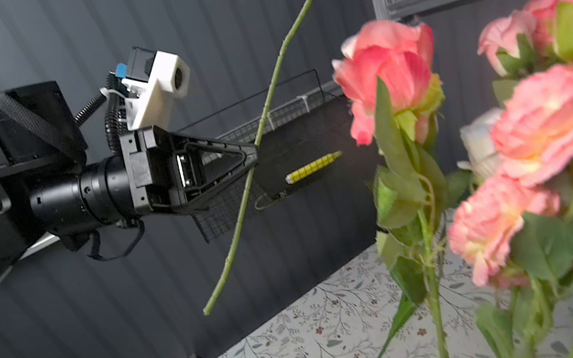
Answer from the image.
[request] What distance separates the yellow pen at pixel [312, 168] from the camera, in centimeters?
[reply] about 64.7 cm
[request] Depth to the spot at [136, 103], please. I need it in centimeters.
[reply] about 33.9 cm
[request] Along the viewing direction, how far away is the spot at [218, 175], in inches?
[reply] about 13.1 in
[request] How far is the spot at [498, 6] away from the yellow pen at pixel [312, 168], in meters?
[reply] about 0.422 m
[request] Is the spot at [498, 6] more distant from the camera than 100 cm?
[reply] nope
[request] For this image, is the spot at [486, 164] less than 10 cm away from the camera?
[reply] nope
